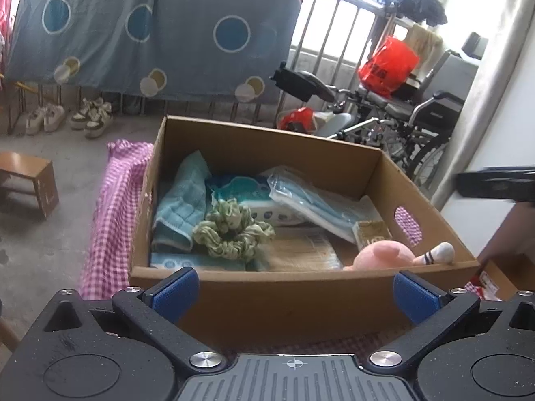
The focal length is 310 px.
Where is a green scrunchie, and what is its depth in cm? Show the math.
Position in the image: (228, 219)
Edges: (207, 213), (255, 253)
Size in pixels = √((255 - 207)² + (253 - 213)²) = 62 px
Physical size ≈ 6.7 cm
Distance = focal length × physical size / size in pixels = 310 × 6.7 / 62 = 33.5 cm
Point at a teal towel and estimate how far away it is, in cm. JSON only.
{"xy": [181, 208], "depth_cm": 33.1}
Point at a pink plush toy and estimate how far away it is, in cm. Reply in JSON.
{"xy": [381, 254], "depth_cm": 30.9}
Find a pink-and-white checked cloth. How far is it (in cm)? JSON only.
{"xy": [104, 274], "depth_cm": 24.3}
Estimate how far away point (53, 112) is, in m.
1.18
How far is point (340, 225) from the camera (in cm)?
42.5
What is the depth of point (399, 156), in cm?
134.6
